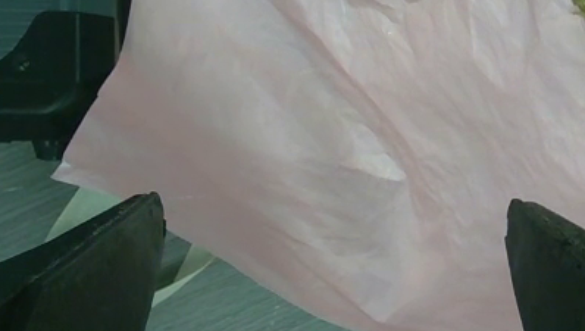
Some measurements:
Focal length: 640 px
is point column 140, row 41 closer than 20 inches to the camera
Write 1 for yes and 0 for no. -> 1
Give the depth of point column 15, row 177 relative to the camera. Answer in inches. -> 13.8 inches
If I'm looking through this camera, how far away is point column 576, row 159, in inches? -> 14.3 inches
Please determine how far apart point column 576, row 159 and point column 15, row 177 are. Answer in inches. -> 12.4 inches
For this image, determine the depth of point column 560, row 133. Answer in inches. -> 14.2 inches
How much distance separates the camera from point column 534, row 264, in inches? -> 4.9 inches
How far into the scene is point column 460, row 225, counting from the camera, in inches? -> 11.8 inches
